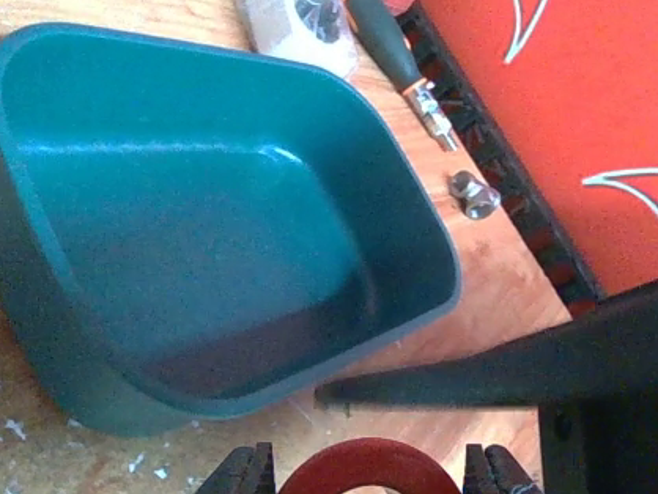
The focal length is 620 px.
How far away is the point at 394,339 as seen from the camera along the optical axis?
28.7cm

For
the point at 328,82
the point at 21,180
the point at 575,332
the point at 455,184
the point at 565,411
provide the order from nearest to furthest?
the point at 575,332 < the point at 565,411 < the point at 21,180 < the point at 328,82 < the point at 455,184

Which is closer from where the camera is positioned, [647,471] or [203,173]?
[647,471]

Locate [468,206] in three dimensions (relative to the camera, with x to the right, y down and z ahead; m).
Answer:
(0.130, -0.037, 0.565)

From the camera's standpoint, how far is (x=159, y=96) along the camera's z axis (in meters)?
0.30

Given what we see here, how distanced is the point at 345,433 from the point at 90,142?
19.4 centimetres

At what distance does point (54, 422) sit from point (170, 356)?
0.06 meters

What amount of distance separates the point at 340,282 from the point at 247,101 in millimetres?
121

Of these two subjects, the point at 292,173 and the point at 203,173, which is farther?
the point at 292,173

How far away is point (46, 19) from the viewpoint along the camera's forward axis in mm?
330

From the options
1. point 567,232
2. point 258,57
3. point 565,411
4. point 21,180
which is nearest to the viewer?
point 565,411

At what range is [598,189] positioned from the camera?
66.8cm

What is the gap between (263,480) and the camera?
8.3cm

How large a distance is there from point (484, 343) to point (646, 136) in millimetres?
327

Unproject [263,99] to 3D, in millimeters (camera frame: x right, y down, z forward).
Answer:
(-37, -84, 355)

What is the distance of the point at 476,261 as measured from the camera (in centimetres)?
53.5

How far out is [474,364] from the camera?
116 mm

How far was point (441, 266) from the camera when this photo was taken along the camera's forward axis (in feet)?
1.21

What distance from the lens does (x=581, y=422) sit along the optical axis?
0.15 m

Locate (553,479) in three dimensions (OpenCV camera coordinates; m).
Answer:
(0.060, 0.062, 0.158)

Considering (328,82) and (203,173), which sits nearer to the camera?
(203,173)

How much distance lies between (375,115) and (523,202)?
35.2 centimetres

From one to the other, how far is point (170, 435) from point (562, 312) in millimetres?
473
